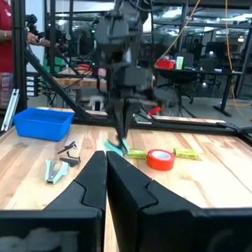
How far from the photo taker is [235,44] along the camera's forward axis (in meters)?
3.877

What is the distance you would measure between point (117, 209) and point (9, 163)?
0.458 m

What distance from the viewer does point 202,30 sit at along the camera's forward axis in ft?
12.190

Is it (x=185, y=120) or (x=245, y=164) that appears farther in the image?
(x=185, y=120)

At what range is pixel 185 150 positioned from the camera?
622mm

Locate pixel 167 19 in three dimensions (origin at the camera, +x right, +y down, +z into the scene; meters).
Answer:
(0.623, -1.640, 3.641)

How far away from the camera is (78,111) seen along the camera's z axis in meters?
0.768

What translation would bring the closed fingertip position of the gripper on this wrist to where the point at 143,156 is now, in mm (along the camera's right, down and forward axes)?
(46, 58, 460)

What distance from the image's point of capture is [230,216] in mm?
38

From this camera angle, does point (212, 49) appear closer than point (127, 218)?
No

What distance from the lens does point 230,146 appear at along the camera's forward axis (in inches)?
27.94

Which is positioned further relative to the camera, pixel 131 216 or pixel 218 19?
pixel 218 19

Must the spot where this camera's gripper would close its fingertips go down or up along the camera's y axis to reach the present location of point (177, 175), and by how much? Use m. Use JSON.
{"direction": "down", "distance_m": 0.088}

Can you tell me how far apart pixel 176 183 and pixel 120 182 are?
425mm

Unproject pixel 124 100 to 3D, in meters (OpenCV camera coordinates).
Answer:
(-0.005, -0.049, 0.444)

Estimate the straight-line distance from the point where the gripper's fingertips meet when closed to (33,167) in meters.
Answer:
0.408

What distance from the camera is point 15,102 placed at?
698mm

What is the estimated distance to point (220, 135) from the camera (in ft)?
2.605

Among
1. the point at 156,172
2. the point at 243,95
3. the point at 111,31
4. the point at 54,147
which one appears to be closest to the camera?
the point at 111,31

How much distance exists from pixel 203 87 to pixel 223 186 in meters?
3.694

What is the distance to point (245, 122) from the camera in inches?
143.81

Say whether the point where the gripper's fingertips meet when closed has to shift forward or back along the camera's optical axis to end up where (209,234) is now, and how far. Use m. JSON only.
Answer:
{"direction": "back", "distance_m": 0.072}

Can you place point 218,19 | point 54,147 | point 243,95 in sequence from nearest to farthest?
point 54,147 → point 218,19 → point 243,95

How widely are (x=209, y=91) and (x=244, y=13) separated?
1.251 meters

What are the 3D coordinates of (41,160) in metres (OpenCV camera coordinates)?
(-0.194, 0.079, 0.497)

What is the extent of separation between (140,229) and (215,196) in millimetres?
436

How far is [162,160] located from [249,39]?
4.075 meters
